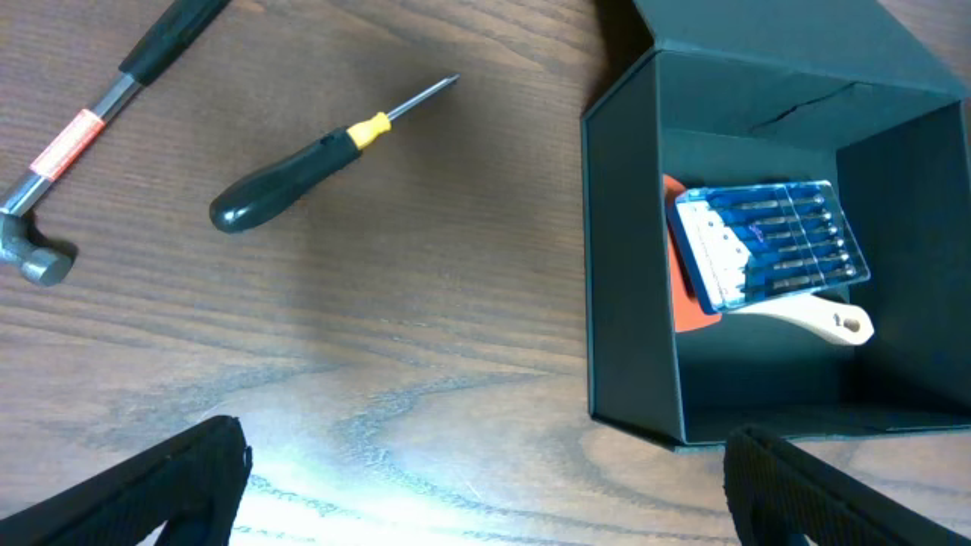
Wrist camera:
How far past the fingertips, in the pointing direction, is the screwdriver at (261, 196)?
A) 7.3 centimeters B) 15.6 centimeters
B) 15.6 centimeters
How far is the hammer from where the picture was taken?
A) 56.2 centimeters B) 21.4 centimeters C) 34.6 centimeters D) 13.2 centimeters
B) 21.4 centimeters
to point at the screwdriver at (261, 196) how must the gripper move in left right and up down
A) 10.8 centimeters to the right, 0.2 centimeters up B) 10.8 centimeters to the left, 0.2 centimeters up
B) 10.8 centimeters to the left, 0.2 centimeters up
